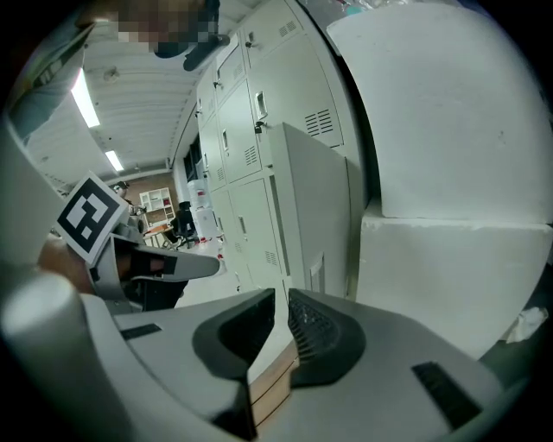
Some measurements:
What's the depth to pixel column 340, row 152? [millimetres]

The depth is 275 millimetres.

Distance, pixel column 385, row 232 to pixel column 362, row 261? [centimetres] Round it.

Close to 8 centimetres.

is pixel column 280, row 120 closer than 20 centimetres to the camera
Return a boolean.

false

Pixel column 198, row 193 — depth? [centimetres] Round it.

It's about 175 centimetres away.

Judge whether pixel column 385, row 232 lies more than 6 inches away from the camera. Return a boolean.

true

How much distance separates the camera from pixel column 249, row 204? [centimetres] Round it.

I'd say 57 centimetres.

